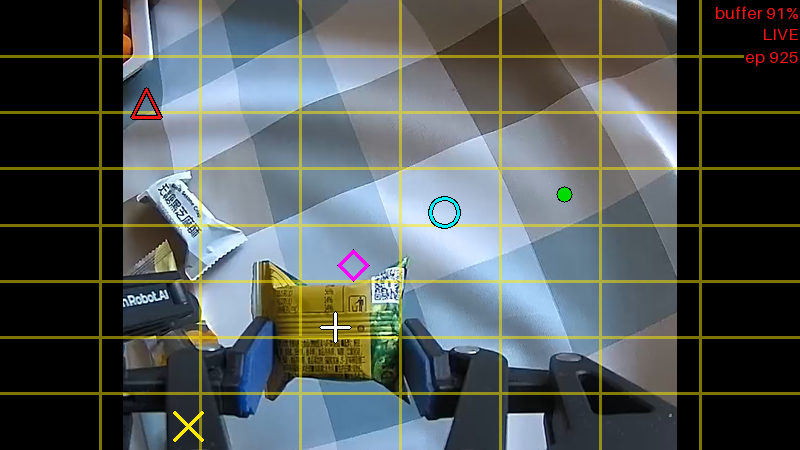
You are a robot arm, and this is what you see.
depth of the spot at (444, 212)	24.1 centimeters
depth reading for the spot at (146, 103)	31.1 centimeters
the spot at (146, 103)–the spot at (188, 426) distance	32.3 centimeters
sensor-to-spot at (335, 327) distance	12.8 centimeters
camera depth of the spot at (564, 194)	22.9 centimeters
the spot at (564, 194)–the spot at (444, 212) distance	6.4 centimeters
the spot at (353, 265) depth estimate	24.4 centimeters
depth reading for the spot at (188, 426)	6.1 centimeters
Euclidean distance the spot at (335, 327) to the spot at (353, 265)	11.7 centimeters
